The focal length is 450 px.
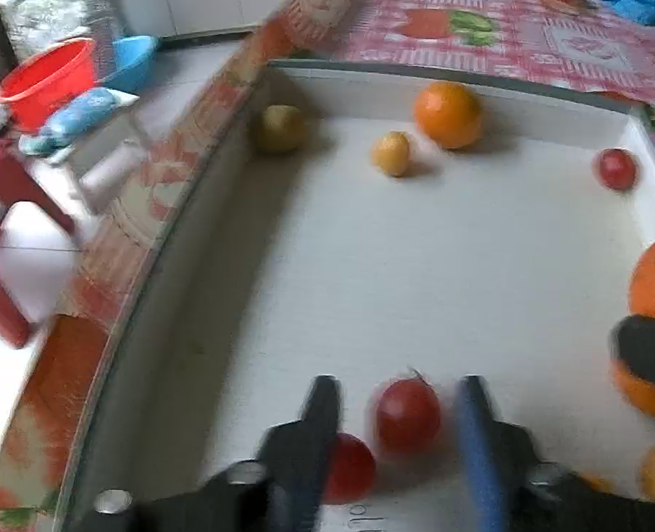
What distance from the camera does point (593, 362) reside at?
0.145 m

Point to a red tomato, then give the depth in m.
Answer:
[408, 415], 0.123 m

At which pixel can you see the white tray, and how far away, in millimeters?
(468, 258), 180 millimeters

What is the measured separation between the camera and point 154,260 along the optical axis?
0.155 metres

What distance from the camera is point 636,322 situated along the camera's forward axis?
9.9 cm

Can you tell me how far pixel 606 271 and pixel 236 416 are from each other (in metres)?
0.164

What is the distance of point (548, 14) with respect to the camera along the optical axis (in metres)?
0.349

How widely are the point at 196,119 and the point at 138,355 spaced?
0.128 meters

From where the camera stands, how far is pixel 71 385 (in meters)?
0.147

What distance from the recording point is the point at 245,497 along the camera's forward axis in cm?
7.4

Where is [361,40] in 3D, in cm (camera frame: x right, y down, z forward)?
(2.1, -17.6, 31.8)

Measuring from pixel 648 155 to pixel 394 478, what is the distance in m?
0.191

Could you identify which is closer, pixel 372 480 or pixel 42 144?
pixel 372 480

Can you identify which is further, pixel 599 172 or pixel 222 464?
pixel 599 172

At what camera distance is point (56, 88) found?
1.030 m

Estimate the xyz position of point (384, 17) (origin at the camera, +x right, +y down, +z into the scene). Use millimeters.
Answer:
(42, -216, 345)

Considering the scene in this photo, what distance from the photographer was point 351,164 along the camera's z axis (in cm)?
22.1

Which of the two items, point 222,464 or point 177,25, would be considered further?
point 177,25

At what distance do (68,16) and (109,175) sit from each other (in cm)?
87.0
